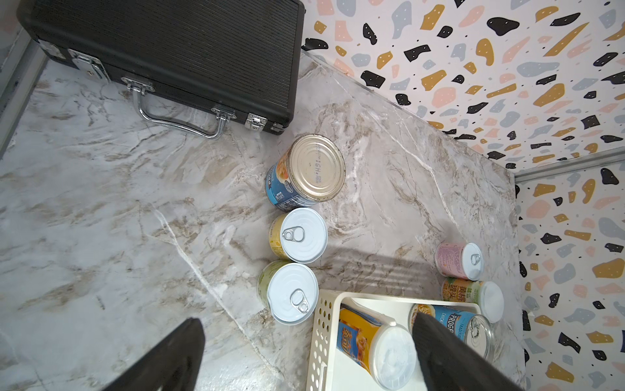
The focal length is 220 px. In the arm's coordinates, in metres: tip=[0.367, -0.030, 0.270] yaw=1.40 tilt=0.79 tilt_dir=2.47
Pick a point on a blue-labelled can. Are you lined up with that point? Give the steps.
Blue-labelled can: at (304, 180)
Where the gripper would land if lowered straight down: (231, 274)
Offset right in the picture ≈ 0.064 m
Offset up in the picture ≈ 0.111 m
Picture right, in the arm's axes = (cos(yaw), sin(yaw)) = (cos(1.40), sin(1.40)) = (0.170, 0.985)
Picture up, in the arm's axes = (-sin(yaw), cos(yaw)) = (-0.985, 0.170)
Move = offset right × picture right + offset up × picture up = 0.064 × (0.170, 0.985) + 0.111 × (-0.985, 0.170) = (-0.098, 0.082) m
New position = tip + move = (0.367, -0.030) + (-0.098, 0.082) = (0.269, 0.052) m
Distance to move = √((-0.098)² + 0.082²) = 0.128 m
Lined up (within 0.02 m)? 0.128 ≥ 0.02, so no
